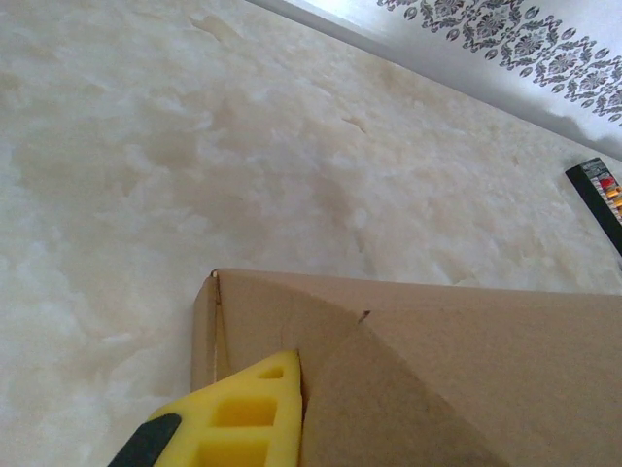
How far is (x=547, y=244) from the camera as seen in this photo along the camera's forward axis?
1.375 ft

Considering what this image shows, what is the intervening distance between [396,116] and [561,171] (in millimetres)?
264

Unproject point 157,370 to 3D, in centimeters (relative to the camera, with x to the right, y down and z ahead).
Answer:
(-8.3, 7.6, 21.6)

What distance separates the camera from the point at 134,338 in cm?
21.8

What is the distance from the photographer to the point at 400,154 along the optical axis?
379 millimetres

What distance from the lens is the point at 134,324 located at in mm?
220

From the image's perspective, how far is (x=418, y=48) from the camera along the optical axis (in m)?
0.454

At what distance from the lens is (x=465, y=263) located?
353 mm

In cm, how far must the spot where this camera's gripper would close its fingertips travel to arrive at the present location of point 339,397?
2.5

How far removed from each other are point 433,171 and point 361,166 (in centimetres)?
9.0

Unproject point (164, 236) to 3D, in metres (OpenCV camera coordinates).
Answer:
(-0.091, 0.000, 0.248)

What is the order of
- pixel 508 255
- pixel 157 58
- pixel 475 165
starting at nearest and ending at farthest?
pixel 157 58 < pixel 508 255 < pixel 475 165

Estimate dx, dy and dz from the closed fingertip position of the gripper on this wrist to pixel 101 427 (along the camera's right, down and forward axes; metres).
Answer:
(-0.105, 0.064, 0.101)

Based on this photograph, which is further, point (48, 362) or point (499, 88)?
point (499, 88)

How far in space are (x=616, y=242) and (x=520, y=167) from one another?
0.523ft

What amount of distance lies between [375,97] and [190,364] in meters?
0.314

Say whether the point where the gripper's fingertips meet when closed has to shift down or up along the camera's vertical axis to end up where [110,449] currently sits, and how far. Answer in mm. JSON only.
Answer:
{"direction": "down", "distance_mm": 74}

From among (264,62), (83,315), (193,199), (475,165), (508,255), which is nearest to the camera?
(83,315)

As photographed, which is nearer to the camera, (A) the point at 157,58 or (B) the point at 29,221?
(B) the point at 29,221

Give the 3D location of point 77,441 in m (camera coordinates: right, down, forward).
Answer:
(-0.113, 0.102, 0.189)

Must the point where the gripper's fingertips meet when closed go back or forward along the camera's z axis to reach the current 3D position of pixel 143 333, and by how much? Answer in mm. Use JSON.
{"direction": "forward", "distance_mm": 127}

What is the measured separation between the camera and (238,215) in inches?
10.90

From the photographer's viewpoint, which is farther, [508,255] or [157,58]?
[508,255]

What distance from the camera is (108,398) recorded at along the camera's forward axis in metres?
0.201

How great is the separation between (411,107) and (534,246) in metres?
0.200

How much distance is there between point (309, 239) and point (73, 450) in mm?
190

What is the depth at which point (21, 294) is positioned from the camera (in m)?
0.204
